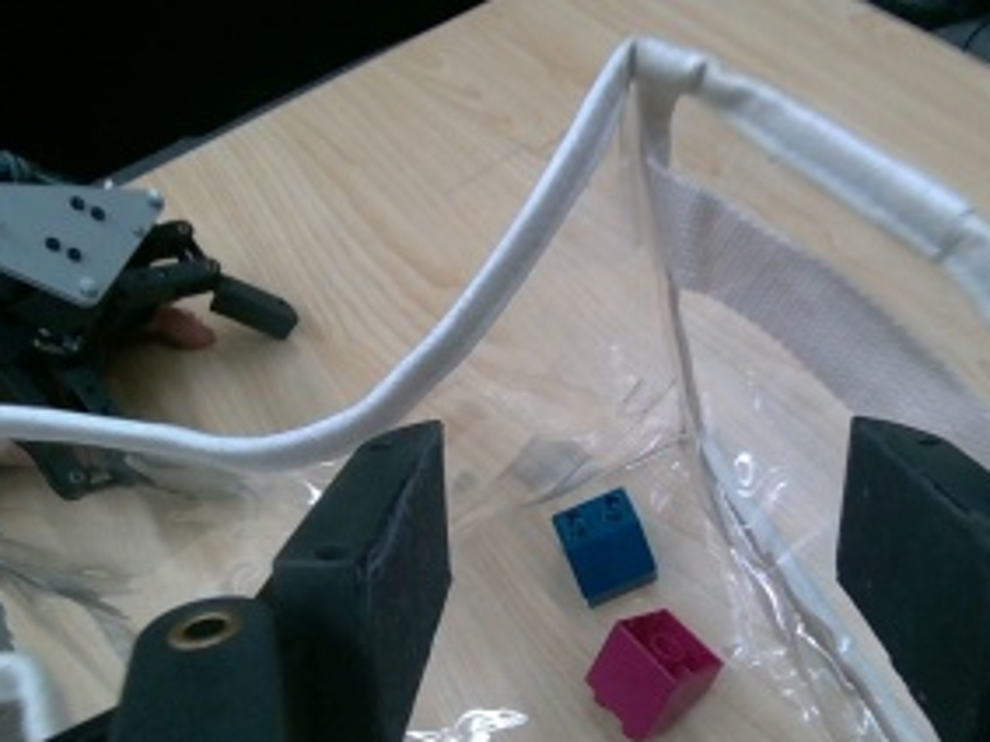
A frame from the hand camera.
The magenta plastic toy brick near 655,670 less wide than 0.69 in? True or false? False
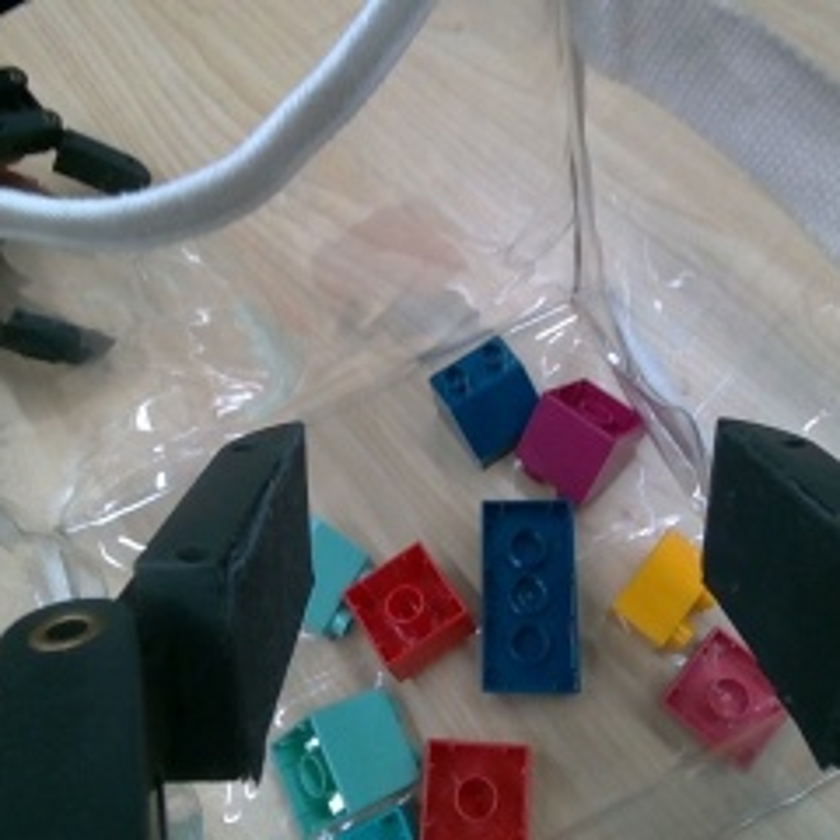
The magenta brick near 586,428 less wide than 0.61 in? True or false? False
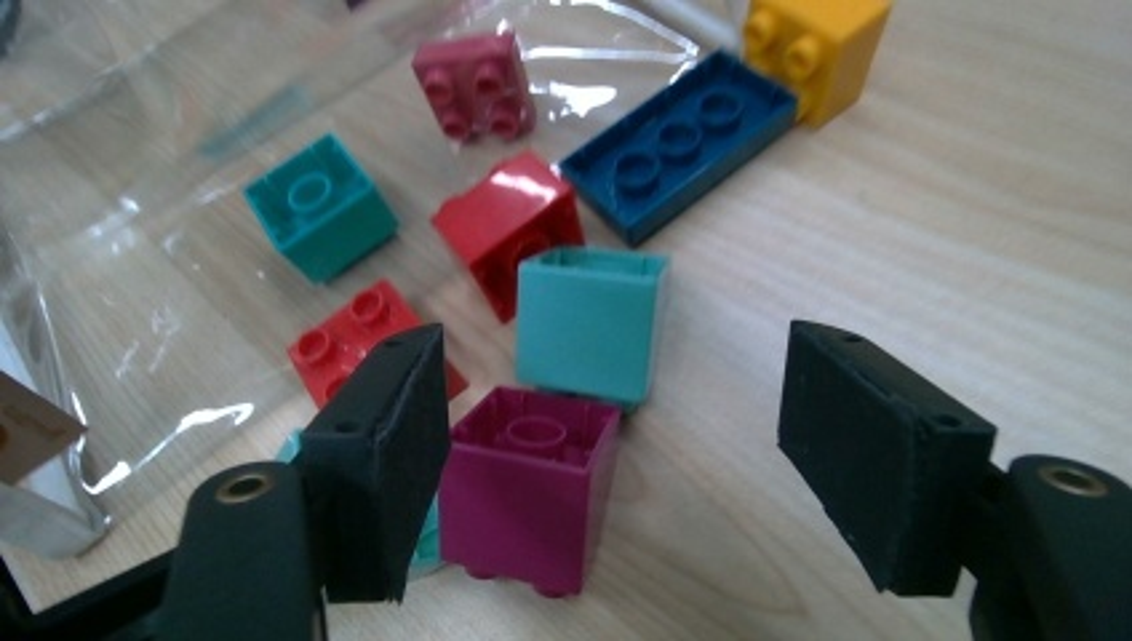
The teal block near 591,289 less wide than 1.7 in? True or false? True
